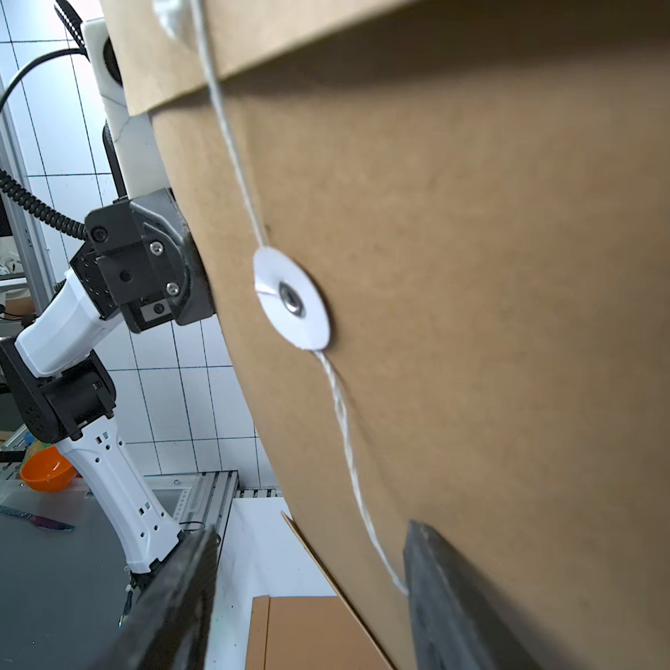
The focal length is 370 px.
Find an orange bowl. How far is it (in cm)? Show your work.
Location: (47, 473)
Endpoints: (31, 457), (63, 489)
Size in the image = sqrt((63 - 31)**2 + (489 - 457)**2) = 45 px
Physical size ~ 9.8 cm
Distance from the camera = focal length * physical size / size in the image = 370 * 9.8 / 45 = 80.6 cm
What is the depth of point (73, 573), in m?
0.648
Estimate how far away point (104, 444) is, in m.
0.465
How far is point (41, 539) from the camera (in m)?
0.708
